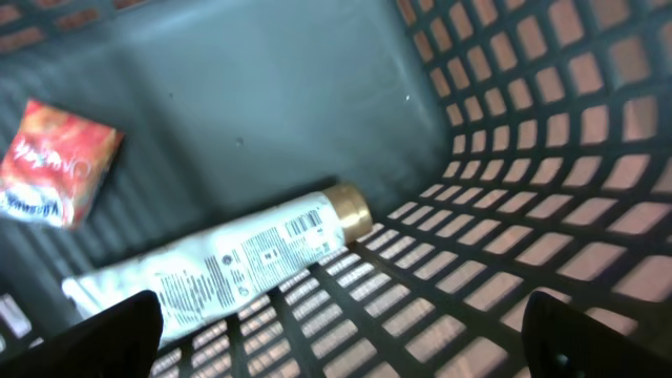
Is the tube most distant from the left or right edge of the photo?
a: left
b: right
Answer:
b
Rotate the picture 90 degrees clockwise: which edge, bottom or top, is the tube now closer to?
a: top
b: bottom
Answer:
a
